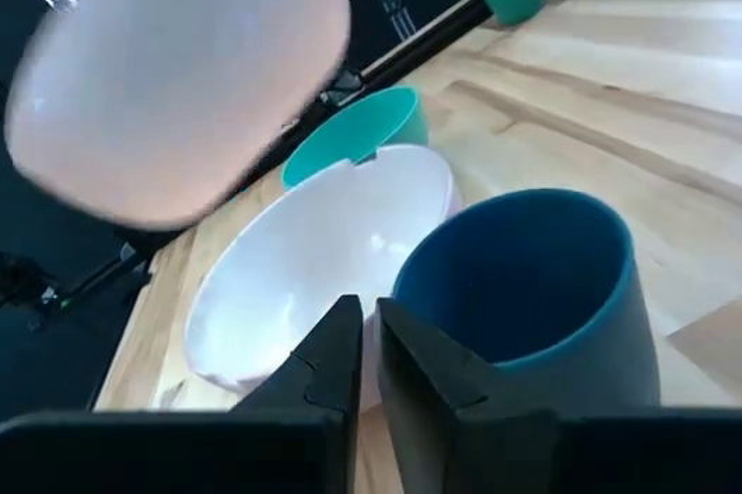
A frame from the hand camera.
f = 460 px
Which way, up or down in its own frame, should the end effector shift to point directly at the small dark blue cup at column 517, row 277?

It's down.

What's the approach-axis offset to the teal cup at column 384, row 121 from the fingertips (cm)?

Roughly 39.2 cm ahead of the tips.

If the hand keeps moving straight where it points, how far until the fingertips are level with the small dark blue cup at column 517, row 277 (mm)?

About 82 mm.

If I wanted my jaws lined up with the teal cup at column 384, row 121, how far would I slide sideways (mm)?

Looks like 48 mm to the right.

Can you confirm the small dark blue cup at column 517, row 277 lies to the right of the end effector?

yes

